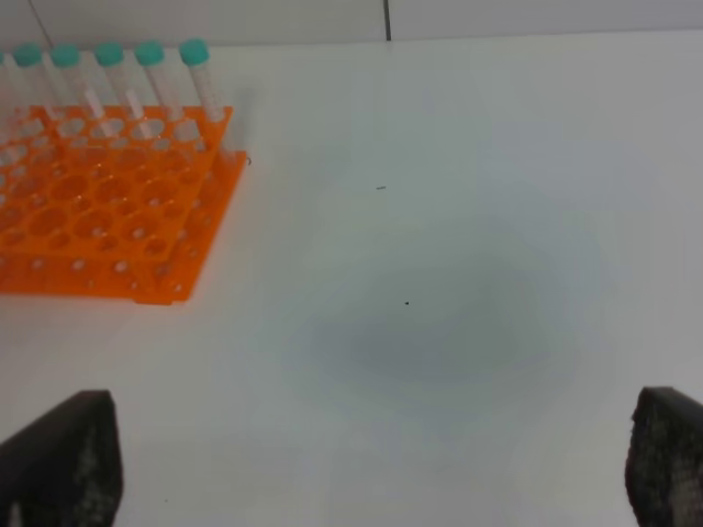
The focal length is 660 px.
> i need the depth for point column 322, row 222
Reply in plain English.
The picture puts point column 322, row 222 at a depth of 531 millimeters.
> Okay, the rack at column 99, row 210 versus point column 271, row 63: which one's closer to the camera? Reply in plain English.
Of the rack at column 99, row 210 and point column 271, row 63, the lower depth value goes to the rack at column 99, row 210.
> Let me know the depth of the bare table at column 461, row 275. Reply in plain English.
The range from the camera to the bare table at column 461, row 275 is 478 millimeters.
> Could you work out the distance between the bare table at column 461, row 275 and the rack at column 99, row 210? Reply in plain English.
Measured point to point, the bare table at column 461, row 275 and the rack at column 99, row 210 are 271 millimeters apart.
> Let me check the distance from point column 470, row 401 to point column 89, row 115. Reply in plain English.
The straight-line distance between point column 470, row 401 and point column 89, row 115 is 386 millimeters.
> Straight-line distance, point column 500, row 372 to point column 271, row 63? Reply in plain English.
In the real scene, point column 500, row 372 and point column 271, row 63 are separated by 437 millimeters, point to point.
